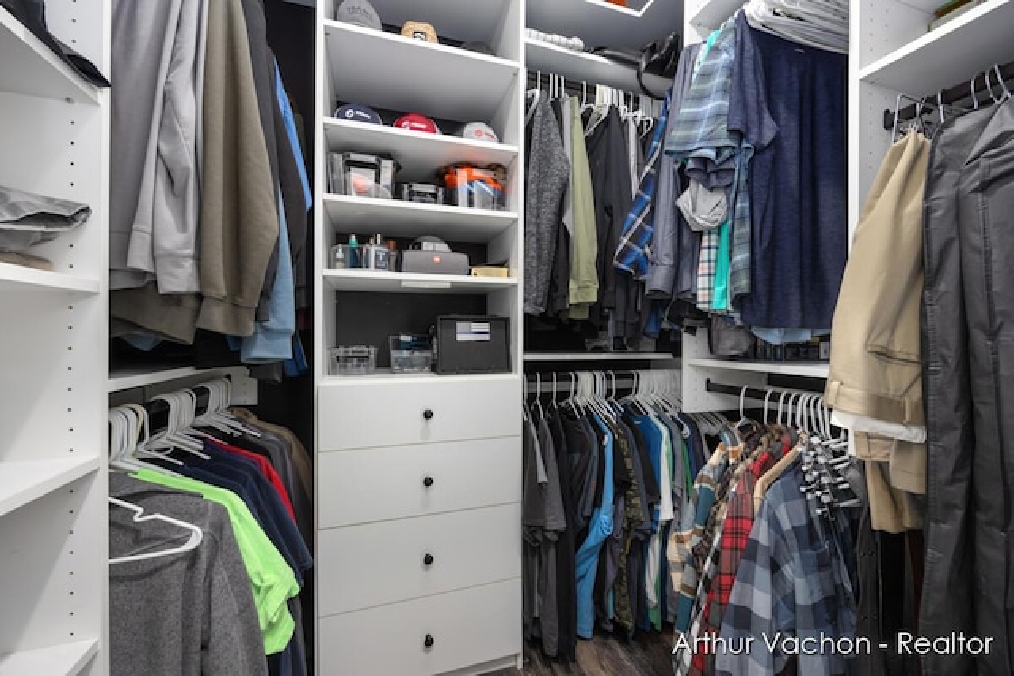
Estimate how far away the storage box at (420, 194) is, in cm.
147.3
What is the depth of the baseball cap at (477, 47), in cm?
142.7
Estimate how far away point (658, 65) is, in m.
1.609
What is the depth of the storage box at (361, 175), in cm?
135.5
